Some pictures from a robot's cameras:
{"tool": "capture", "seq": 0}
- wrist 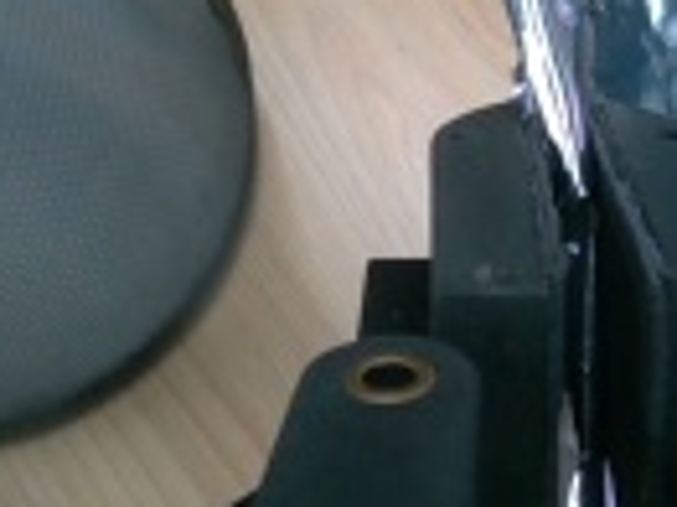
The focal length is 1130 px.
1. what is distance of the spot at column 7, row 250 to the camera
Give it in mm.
287 millimeters.
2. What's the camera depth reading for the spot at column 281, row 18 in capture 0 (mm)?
415 millimeters.
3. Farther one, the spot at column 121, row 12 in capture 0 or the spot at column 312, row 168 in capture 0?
The spot at column 312, row 168 in capture 0.
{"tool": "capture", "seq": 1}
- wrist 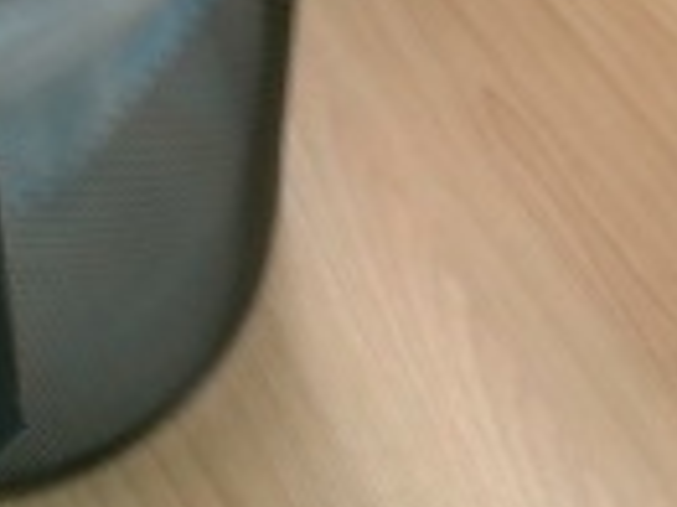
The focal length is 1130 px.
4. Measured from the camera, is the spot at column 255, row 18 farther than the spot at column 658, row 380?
No.
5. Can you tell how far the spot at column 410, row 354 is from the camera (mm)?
384 millimeters.
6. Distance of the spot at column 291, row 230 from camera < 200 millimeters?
No.
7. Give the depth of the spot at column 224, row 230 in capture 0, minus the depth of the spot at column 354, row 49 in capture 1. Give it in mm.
-66 millimeters.
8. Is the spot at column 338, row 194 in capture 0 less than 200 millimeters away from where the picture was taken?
No.
